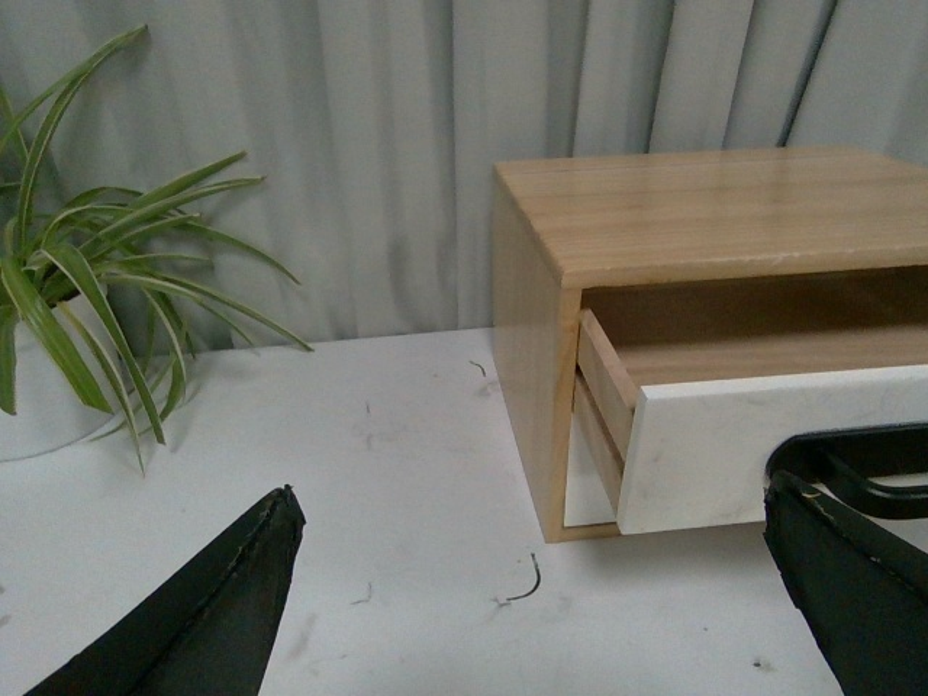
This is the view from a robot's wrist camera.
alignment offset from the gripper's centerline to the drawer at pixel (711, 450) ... right by 94 mm, down by 84 mm
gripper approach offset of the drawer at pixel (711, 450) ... 110 mm
